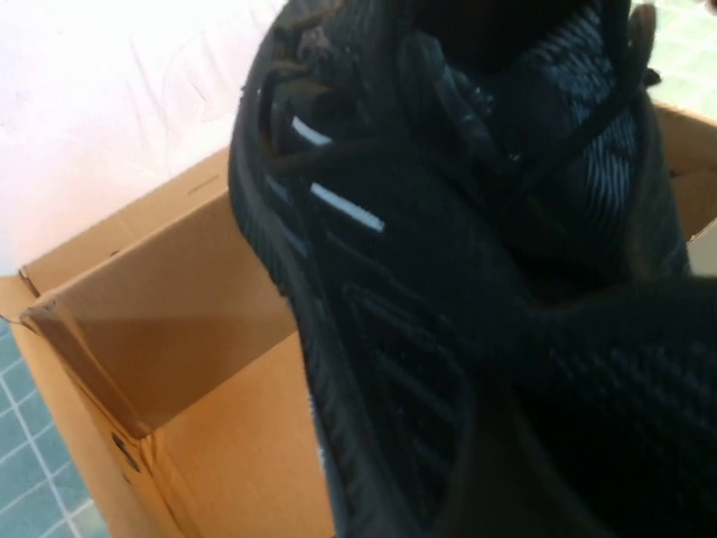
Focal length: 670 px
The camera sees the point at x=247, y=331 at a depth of 44.1 centimeters.
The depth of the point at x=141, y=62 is 49.9 centimeters.
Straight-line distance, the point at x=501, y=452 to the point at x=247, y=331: 37.1 centimeters.
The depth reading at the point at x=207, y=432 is 42.6 centimeters.
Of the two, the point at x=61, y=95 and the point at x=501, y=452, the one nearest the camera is the point at x=501, y=452.
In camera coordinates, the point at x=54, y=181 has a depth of 50.7 centimeters.
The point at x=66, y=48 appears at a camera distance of 46.7 centimeters.
